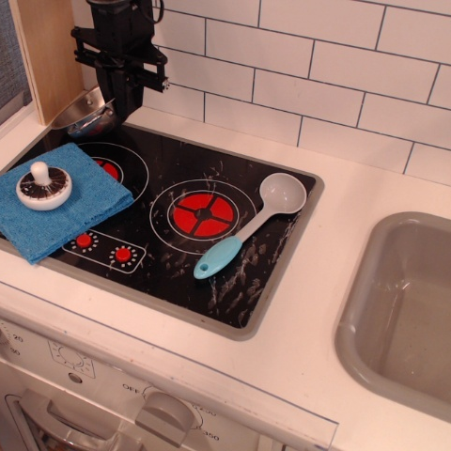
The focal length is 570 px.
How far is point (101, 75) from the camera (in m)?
0.501
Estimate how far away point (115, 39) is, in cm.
46.8
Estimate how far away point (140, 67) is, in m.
0.494
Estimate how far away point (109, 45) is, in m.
0.476
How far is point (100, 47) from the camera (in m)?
0.484
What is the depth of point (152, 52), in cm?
47.5
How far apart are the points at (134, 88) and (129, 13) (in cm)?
6.4
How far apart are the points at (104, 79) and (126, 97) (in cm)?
2.5
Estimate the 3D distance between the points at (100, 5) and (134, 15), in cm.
3.6
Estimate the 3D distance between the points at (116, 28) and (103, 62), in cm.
4.4
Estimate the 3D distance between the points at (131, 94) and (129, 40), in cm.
4.6
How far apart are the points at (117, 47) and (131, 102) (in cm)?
5.9
